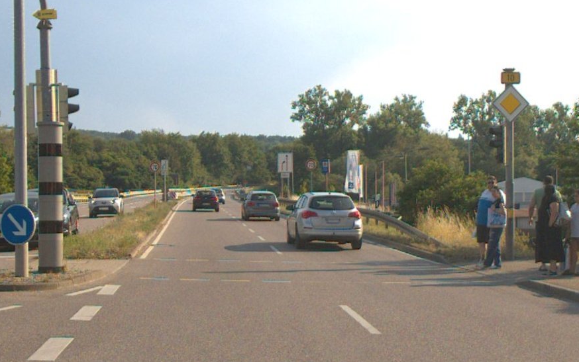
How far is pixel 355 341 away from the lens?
36.3 feet

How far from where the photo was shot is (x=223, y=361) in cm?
963

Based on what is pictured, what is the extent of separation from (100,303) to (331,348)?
4.54 m

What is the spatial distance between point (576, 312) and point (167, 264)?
9827 millimetres

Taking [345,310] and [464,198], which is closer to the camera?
[345,310]

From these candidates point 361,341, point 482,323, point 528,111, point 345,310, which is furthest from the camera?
point 528,111

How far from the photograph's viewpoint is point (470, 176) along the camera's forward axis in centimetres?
4226

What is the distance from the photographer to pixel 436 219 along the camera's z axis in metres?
39.7

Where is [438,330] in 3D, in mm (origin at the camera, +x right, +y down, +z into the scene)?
(1660, 1593, 11993)

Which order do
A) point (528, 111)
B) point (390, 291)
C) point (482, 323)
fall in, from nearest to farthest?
point (482, 323) → point (390, 291) → point (528, 111)

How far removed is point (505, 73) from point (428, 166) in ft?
65.2

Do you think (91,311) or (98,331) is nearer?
(98,331)

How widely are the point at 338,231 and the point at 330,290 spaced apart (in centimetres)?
1132

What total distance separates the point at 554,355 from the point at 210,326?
3822 millimetres

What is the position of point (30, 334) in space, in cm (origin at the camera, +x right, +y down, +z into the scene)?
(-271, 153, 1103)

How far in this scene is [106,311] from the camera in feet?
43.9

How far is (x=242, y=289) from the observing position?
1664cm

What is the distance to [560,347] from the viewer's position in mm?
10822

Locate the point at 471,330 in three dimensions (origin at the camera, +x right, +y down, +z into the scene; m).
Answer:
(2.01, 1.58, 11.96)

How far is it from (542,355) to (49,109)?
1095 centimetres

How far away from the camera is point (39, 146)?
53.8 feet

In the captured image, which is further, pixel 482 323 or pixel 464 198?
pixel 464 198

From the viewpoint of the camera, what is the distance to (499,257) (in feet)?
72.6
